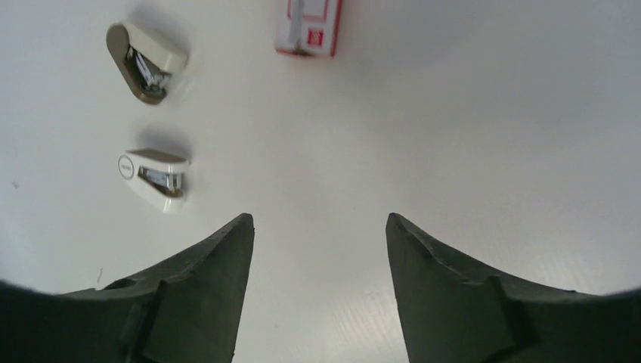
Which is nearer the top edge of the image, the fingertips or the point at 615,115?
the point at 615,115

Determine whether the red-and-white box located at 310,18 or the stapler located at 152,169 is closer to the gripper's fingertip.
the red-and-white box

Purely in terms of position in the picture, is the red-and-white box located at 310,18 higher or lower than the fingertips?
higher

